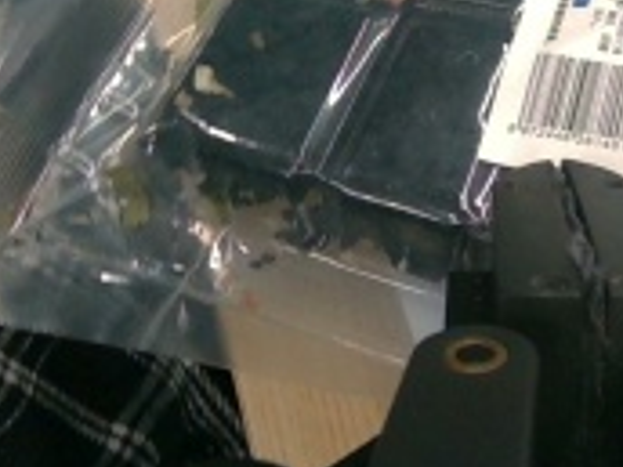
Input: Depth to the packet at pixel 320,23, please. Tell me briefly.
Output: The depth is 14.3 cm.
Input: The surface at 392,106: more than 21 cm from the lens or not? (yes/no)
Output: no
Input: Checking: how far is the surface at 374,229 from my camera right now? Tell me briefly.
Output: About 12.1 cm.
